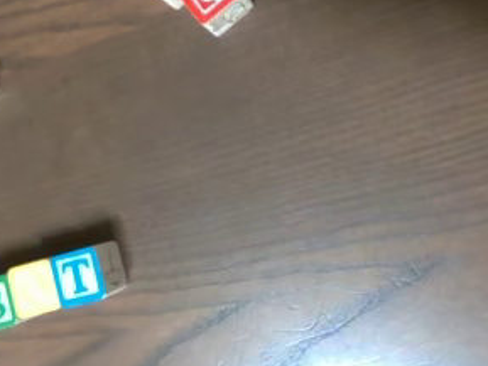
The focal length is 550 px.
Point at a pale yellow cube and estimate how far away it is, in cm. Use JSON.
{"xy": [32, 285], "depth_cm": 31.7}
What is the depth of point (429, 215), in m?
0.299
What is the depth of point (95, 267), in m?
0.309
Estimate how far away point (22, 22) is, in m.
0.363
